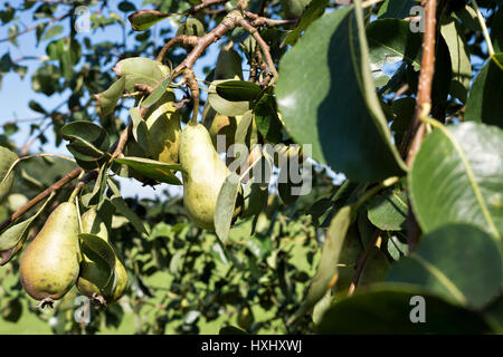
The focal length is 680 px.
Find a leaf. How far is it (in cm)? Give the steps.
Pixel: (398, 315)
Edges: (326, 312), (487, 324)
Apparent span = √((487 - 326)² + (324 - 312)²) = 161 px
Real span ≈ 7.0 cm
Depth = focal length · real span / apparent span = 680 · 7.0 / 161 = 29.6 cm
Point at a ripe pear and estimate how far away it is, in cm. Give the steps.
Pixel: (201, 175)
Edges: (196, 123), (207, 229)
Apparent span = √((207 - 196)² + (229 - 123)²) = 107 px
Real span ≈ 7.9 cm
Depth = focal length · real span / apparent span = 680 · 7.9 / 107 = 50.2 cm
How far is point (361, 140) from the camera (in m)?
0.345
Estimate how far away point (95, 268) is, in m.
0.490
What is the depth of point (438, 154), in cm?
32.8
